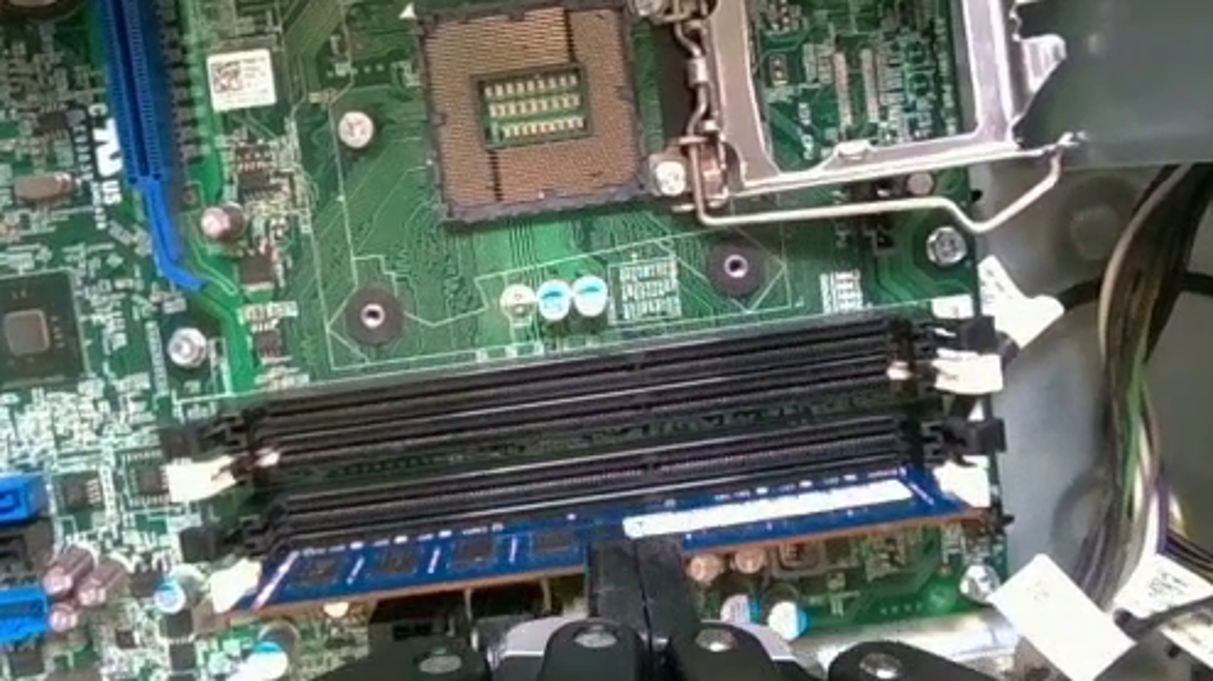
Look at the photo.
(1) Edge to edge, how wide is the open processor socket? Roughly is fine. Answer in a sentence.
Solution: The real width of the open processor socket is roughly 4 cm.
(2) I need the actual distance from the open processor socket located at (540, 111) to the ram located at (444, 554), not the on-screen one. Roughly is fine. Answer in a sentence.
Solution: The open processor socket and the ram are 9 cm apart.
(3) Estimate how far from the lens the ram is. Roughly is fine. Answer in a sentence.
Solution: The ram has a depth from the camera of 19 cm.
(4) At what distance from the camera does the open processor socket appear? Roughly is fine. Answer in a sentence.
Solution: The camera is separated from the open processor socket by 20 cm.
